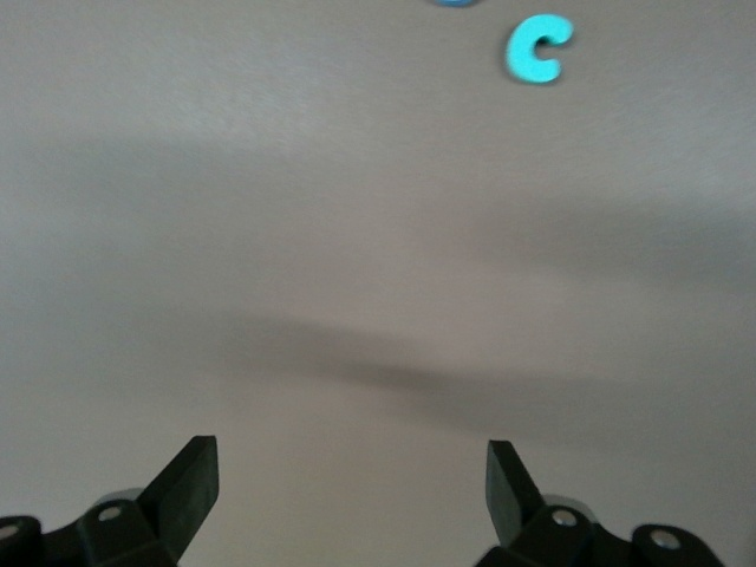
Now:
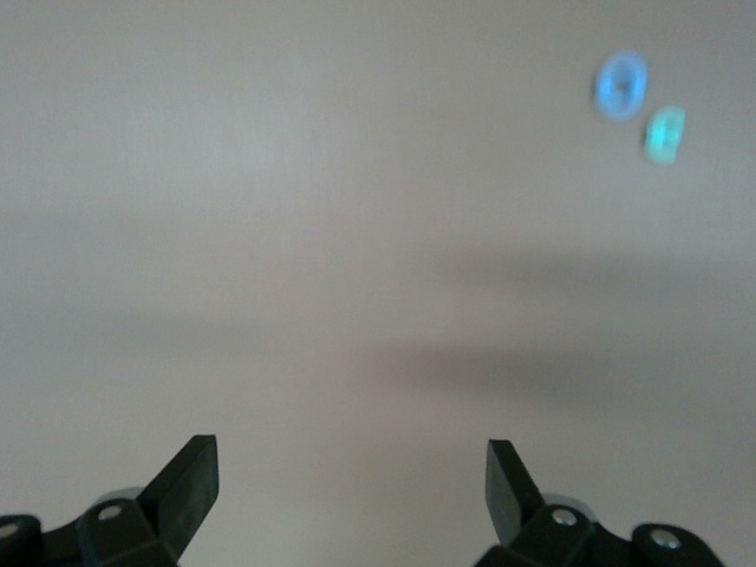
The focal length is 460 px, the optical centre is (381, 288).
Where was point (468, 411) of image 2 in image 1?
[252, 465]
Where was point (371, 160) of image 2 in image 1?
[78, 82]
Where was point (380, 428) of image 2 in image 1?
[140, 472]
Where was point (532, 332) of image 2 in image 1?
[334, 363]
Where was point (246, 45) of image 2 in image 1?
out of view
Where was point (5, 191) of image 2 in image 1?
out of view
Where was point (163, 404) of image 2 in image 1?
out of view
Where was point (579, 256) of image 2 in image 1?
[403, 251]
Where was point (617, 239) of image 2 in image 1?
[465, 225]
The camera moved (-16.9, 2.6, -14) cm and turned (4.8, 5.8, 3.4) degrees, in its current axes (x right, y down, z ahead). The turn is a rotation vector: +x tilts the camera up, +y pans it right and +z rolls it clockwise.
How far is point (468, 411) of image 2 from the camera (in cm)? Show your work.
Same point in image 1: (252, 465)
Lens distortion: small
Corrected for the turn = (252, 465) rotated by (-4.8, -5.8, -3.4) degrees = (207, 527)
Shift in x = 207 − 468 = -261 px
Pixels from centre = 207 − 381 = -174 px
Depth = (focal length × move right − pixels from centre × move ahead) / shift = (460 × (-16.9) − (-174) × (-14)) / (-261) = (-7774 − 2436) / (-261) = -10210 / (-261) = 39.1 cm
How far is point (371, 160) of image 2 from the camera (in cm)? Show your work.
Same point in image 1: (78, 82)
Lens distortion: small
Corrected for the turn = (78, 82) rotated by (-4.8, -5.8, -3.4) degrees = (7, 133)
Shift in x = 7 − 371 = -364 px
Pixels from centre = 7 − 381 = -374 px
Depth = (focal length × move right − pixels from centre × move ahead) / shift = (460 × (-16.9) − (-374) × (-14)) / (-364) = (-7774 − 5236) / (-364) = -13010 / (-364) = 35.7 cm
